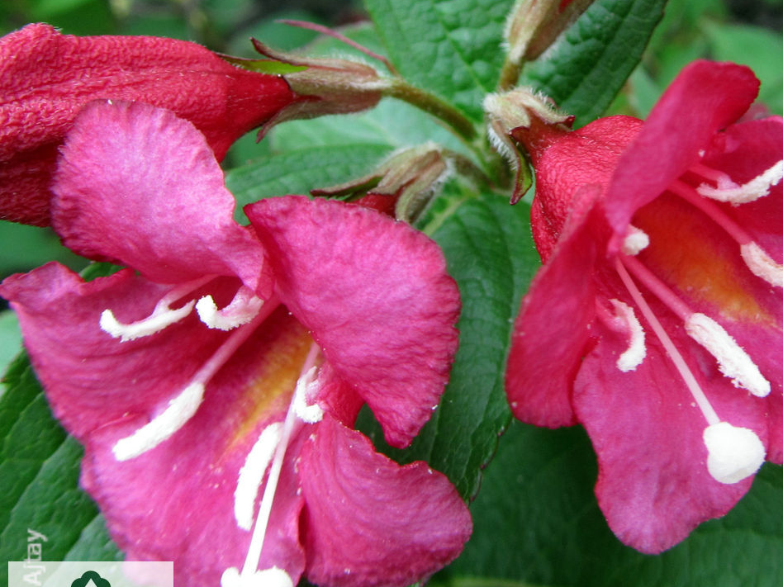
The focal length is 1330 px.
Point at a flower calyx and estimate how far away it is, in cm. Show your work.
Position in the image: (397, 182)
Opposite edges: (314, 195), (450, 166)
Apparent size = sqrt((450 - 314)^2 + (195 - 166)^2) = 139 px
Real size ≈ 1.2 cm
Distance from the camera = focal length * real size / apparent size = 1330 * 1.2 / 139 = 11.5 cm
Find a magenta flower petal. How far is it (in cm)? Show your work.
Position in the image: (367, 301)
Opposite edges: (293, 196), (436, 400)
Apparent size = sqrt((436 - 293)^2 + (400 - 196)^2) = 249 px
Real size ≈ 1.7 cm
Distance from the camera = focal length * real size / apparent size = 1330 * 1.7 / 249 = 9.1 cm
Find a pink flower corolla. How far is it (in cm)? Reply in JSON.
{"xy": [724, 295], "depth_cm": 10.5}
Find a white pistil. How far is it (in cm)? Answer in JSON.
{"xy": [249, 573], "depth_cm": 9.7}
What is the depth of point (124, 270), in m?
0.102
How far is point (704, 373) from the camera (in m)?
0.100
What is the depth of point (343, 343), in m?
0.093
